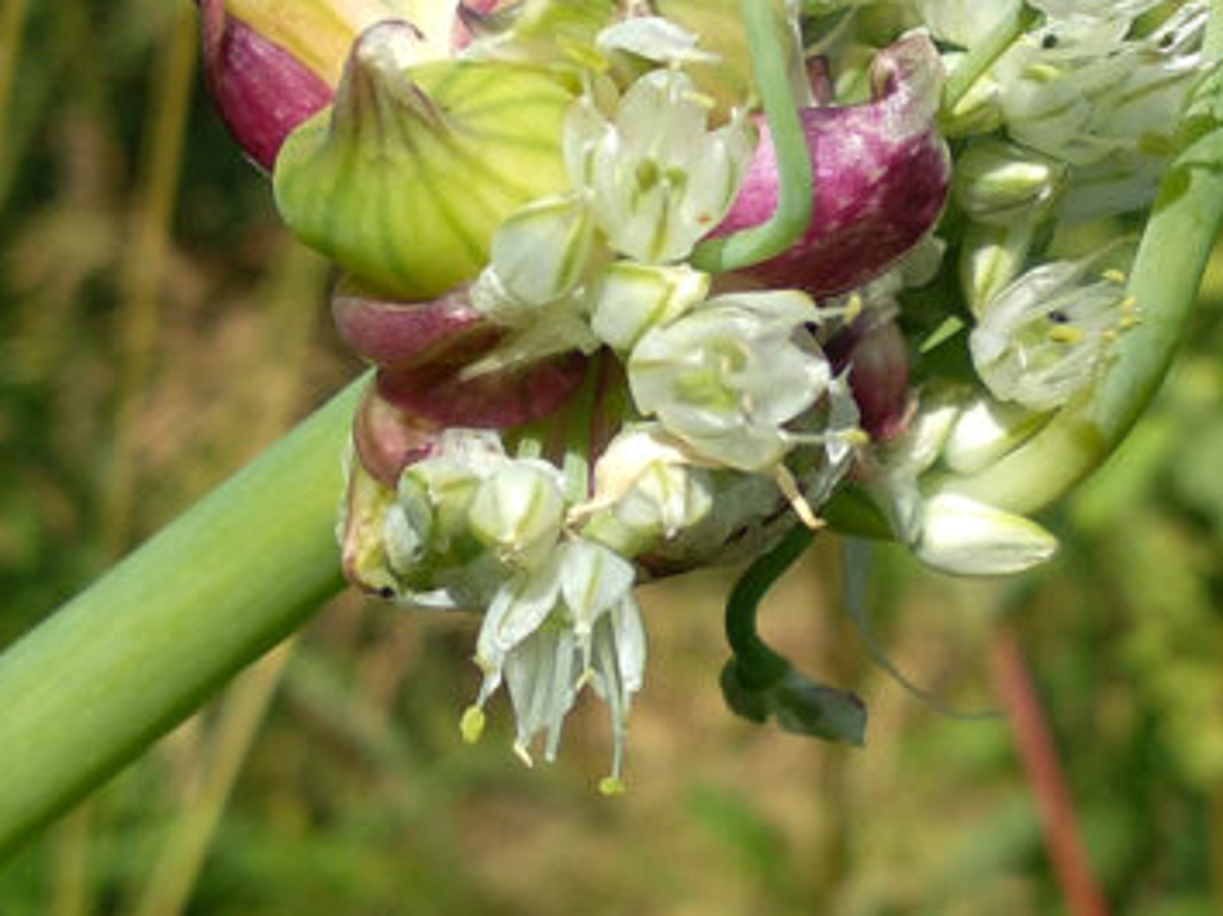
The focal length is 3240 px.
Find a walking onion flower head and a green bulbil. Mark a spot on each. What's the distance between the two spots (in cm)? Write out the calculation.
Walking onion flower head: pixel (741, 174), depth: about 12.6 cm
Green bulbil: pixel (419, 164), depth: about 12.3 cm
Gap in the image plane: about 1.2 cm
Depth gap = 12.6 - 12.3 = 0.3 cm
Total distance = sqrt(gap in the image plane^2 + depth gap^2) = sqrt(1.2^2 + 0.3^2) = 1.2 cm
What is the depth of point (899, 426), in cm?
13.1
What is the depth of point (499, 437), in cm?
12.7
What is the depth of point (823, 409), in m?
0.128
